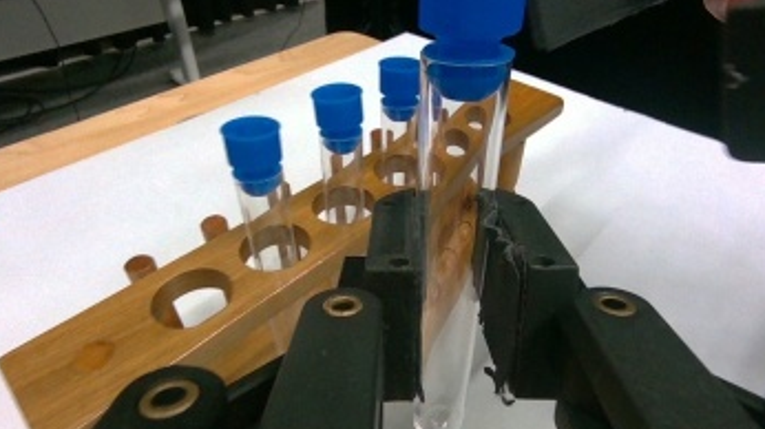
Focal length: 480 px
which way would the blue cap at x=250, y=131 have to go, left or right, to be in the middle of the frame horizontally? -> right
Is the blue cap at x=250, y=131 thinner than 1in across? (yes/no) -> yes
